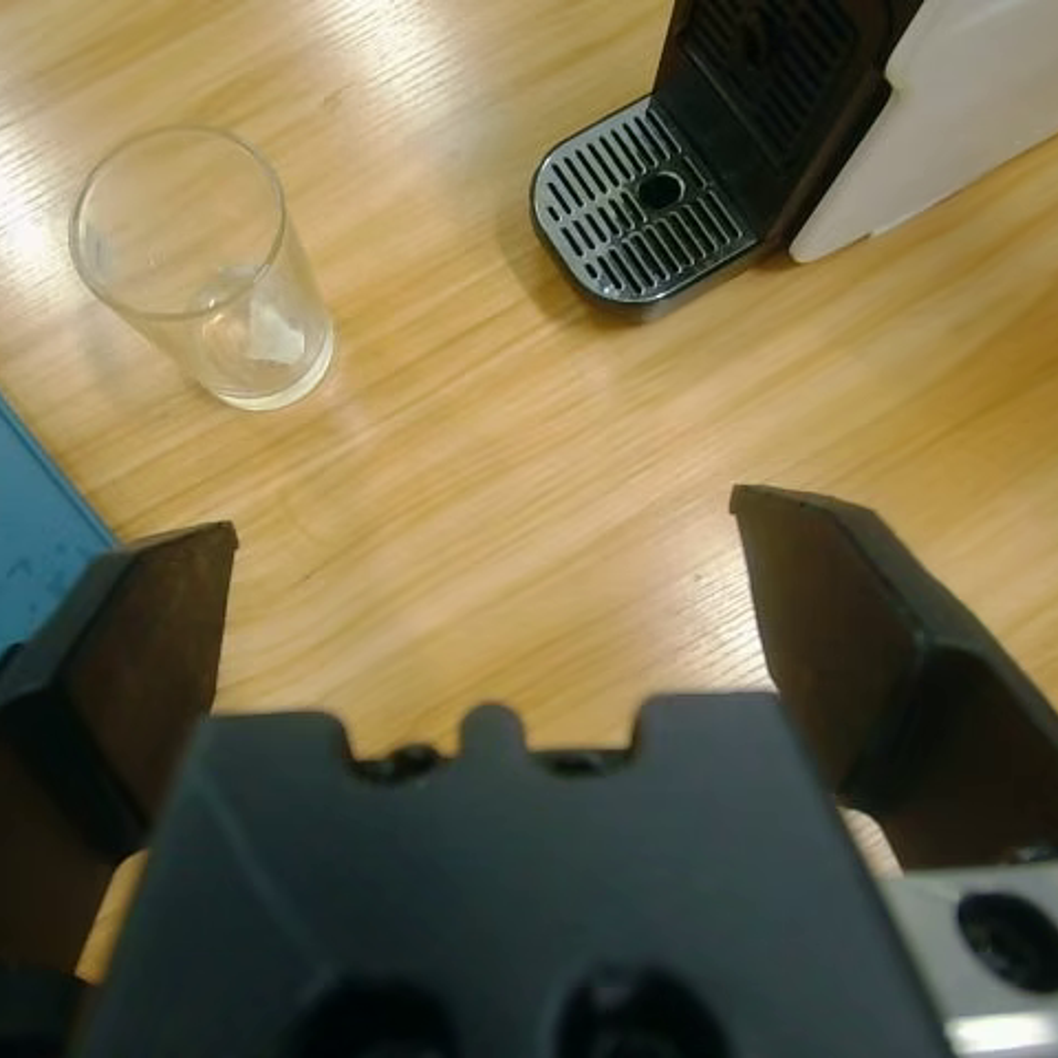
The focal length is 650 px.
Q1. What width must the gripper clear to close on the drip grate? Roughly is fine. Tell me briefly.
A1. The drip grate: about 7 cm.

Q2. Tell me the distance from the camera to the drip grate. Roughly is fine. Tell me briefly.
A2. 27 cm, roughly.

